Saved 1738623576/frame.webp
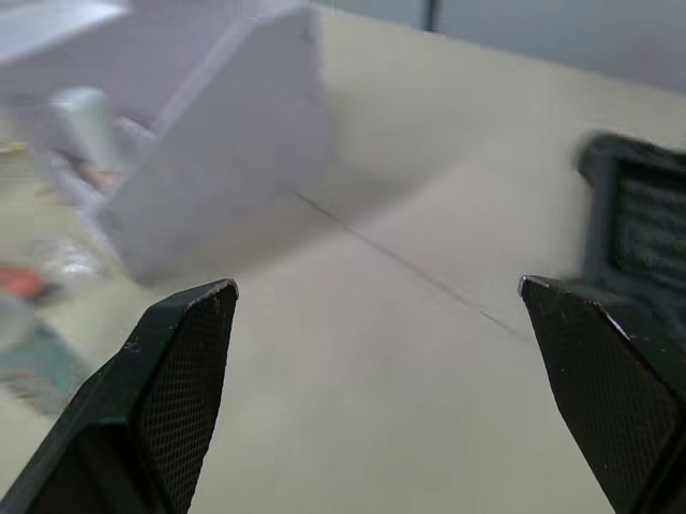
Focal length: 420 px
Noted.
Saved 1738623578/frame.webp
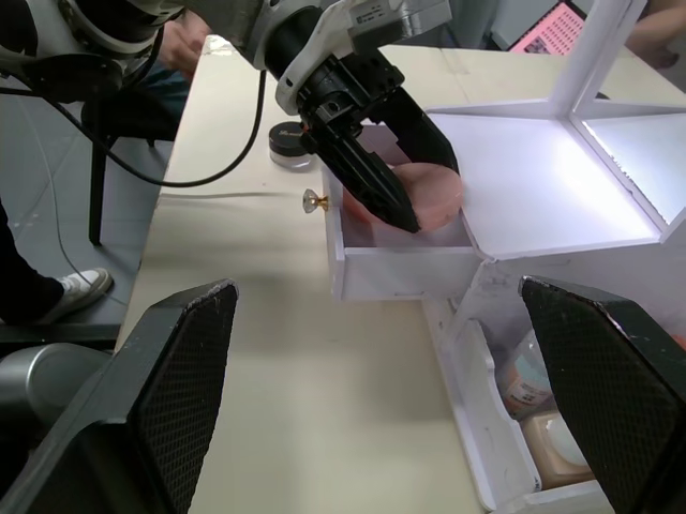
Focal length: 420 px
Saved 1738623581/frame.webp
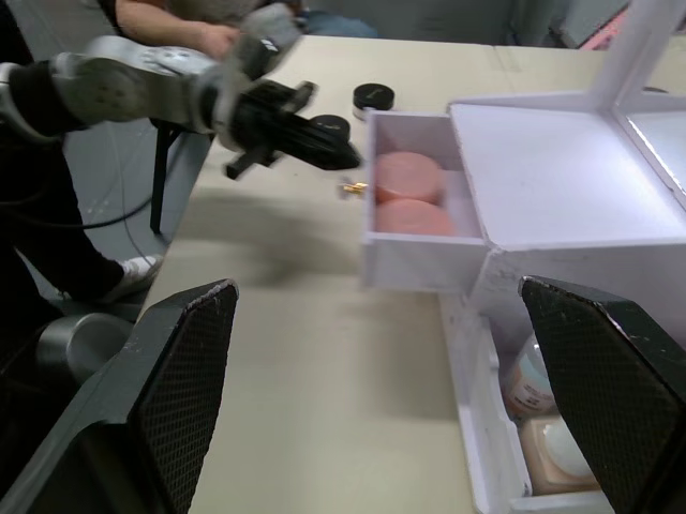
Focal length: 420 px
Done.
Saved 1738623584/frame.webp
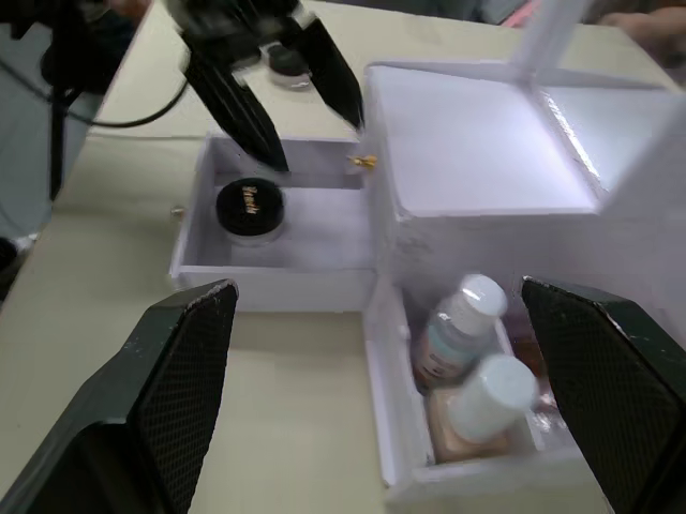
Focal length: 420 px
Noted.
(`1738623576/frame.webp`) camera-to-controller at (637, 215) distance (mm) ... 260
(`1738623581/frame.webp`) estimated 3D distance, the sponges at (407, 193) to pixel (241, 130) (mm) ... 136
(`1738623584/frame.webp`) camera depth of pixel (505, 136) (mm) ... 279
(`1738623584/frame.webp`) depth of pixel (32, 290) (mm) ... 296
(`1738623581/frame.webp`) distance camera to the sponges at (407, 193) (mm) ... 306
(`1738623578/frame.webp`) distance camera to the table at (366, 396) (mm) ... 306
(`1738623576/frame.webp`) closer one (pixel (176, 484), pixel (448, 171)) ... pixel (176, 484)
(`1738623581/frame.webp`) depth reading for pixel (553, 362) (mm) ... 90
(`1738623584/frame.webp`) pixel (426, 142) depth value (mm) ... 263
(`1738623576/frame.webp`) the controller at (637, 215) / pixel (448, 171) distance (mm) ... 150
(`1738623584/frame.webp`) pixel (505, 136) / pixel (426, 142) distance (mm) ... 59
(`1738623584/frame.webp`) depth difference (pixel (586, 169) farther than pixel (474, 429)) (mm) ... 69
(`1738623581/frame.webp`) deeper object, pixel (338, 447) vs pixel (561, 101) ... pixel (561, 101)
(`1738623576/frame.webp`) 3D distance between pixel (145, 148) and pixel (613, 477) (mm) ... 266
